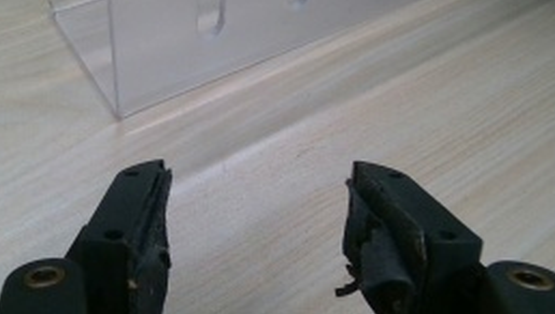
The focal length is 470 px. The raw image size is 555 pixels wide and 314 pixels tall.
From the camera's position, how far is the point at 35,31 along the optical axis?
18.6 cm

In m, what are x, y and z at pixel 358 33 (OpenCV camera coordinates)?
(0.037, -0.057, 0.227)

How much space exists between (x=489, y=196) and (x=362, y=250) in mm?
120

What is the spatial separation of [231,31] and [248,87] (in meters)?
0.030

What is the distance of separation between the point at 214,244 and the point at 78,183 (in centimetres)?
5.1

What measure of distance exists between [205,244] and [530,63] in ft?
0.612

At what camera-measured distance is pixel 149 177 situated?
9.3 cm

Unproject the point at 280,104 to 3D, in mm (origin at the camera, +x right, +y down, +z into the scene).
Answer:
(1, -21, 194)

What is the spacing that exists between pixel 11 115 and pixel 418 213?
0.482ft

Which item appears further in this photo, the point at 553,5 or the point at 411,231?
the point at 553,5

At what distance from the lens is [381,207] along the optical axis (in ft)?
0.302

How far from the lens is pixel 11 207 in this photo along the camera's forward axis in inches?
5.66

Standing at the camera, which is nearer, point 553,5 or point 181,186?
point 181,186

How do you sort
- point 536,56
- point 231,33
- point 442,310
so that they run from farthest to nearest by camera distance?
1. point 536,56
2. point 231,33
3. point 442,310

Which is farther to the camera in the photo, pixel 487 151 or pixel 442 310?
pixel 487 151

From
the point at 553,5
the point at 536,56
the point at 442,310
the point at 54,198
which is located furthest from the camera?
the point at 553,5

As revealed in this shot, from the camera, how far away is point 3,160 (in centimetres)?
15.2

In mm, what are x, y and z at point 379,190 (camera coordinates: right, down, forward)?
(19, 7, 94)

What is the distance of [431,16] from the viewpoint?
0.808 feet

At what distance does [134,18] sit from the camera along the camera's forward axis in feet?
0.443

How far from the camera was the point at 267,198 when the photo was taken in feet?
0.552

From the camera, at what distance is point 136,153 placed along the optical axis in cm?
16.6
